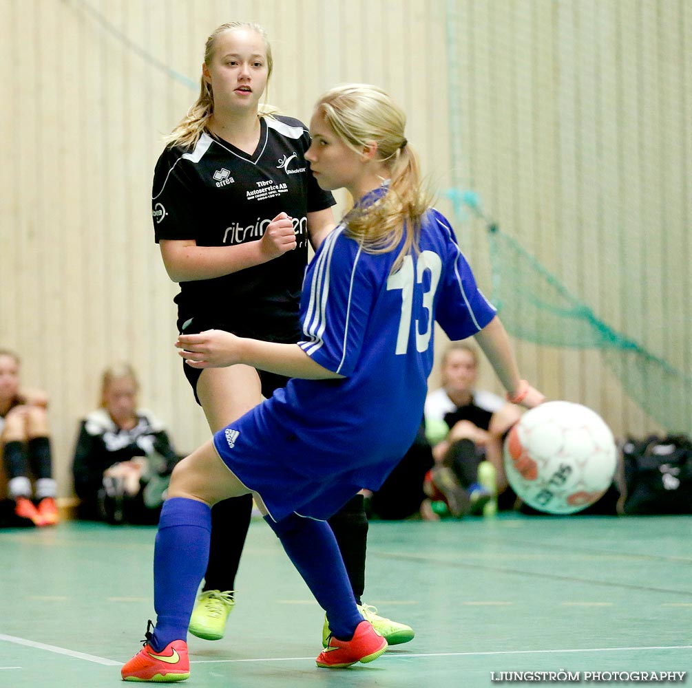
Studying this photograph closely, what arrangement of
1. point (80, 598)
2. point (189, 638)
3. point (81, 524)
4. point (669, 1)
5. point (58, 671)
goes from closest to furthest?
point (58, 671)
point (189, 638)
point (80, 598)
point (81, 524)
point (669, 1)

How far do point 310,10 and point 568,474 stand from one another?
286 inches

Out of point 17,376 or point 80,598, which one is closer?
point 80,598

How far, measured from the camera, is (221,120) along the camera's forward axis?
738 cm

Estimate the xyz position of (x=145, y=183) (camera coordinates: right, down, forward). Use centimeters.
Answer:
(-138, -111, 1781)

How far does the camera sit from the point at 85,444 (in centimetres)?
1677

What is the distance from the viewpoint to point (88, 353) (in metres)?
17.5

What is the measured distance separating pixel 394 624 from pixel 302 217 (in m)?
1.33

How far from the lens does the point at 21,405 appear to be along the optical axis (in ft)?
54.0

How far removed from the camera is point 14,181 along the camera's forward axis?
681 inches

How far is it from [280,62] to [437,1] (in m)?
1.44

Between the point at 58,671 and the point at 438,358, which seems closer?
the point at 58,671

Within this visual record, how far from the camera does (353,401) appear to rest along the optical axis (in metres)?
5.73

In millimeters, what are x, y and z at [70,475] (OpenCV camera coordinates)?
(-1837, 879, 17250)

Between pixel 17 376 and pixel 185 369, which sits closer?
pixel 185 369

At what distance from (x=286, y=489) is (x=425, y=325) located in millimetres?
492

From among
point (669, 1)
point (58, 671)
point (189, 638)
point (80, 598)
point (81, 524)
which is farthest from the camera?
point (669, 1)

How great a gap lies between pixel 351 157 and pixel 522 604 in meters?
3.03

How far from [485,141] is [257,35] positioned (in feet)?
36.6

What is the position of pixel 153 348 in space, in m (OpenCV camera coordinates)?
(-1.32, 0.03, 17.77)

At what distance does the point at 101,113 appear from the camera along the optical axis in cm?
1764

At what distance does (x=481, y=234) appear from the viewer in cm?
1777

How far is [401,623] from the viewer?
7660 mm
